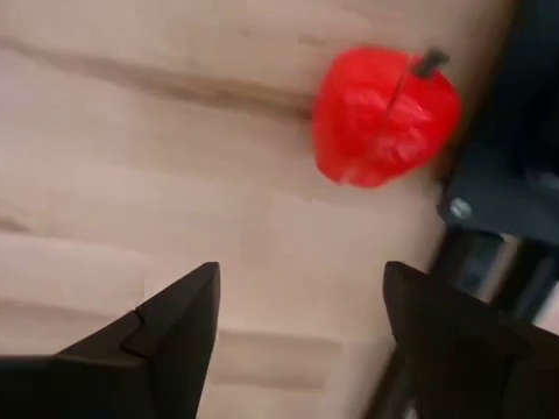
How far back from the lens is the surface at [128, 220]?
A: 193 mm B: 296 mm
A
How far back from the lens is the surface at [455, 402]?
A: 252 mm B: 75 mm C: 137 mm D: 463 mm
B
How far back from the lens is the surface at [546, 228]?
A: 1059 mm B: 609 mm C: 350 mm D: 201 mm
D
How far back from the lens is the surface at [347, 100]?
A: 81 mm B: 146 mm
B
